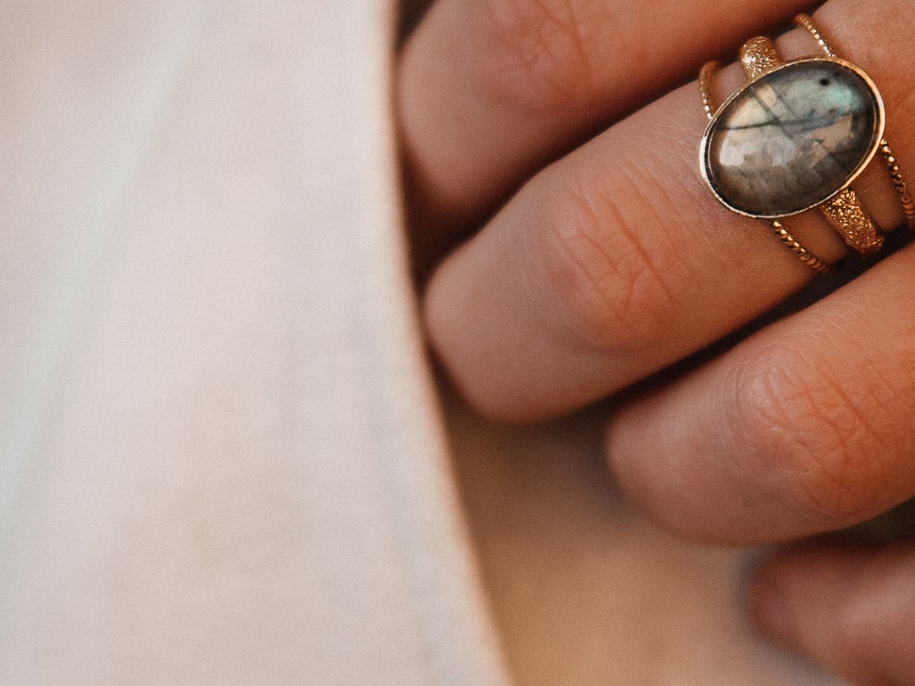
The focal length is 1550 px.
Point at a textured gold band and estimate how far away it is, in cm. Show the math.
Location: (837, 204)
Endpoints: (748, 42), (874, 254)
Size in pixels = √((874 − 748)² + (254 − 42)²) = 247 px
True size ≈ 2.1 cm
Distance from the camera = focal length × true size / size in pixels = 1550 × 2.1 / 247 = 13.2 cm
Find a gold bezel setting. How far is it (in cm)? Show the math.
Location: (835, 188)
Endpoints: (707, 186), (880, 91)
Size in pixels = √((880 − 707)² + (186 − 91)²) = 197 px
True size ≈ 1.6 cm
Distance from the camera = focal length × true size / size in pixels = 1550 × 1.6 / 197 = 12.6 cm
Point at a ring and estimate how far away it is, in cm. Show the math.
Location: (797, 145)
Endpoints: (738, 51), (874, 254)
Size in pixels = √((874 − 738)² + (254 − 51)²) = 244 px
True size ≈ 2.0 cm
Distance from the camera = focal length × true size / size in pixels = 1550 × 2.0 / 244 = 12.7 cm
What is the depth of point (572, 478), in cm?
15.9
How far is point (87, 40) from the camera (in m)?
0.177
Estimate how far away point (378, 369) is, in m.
0.146
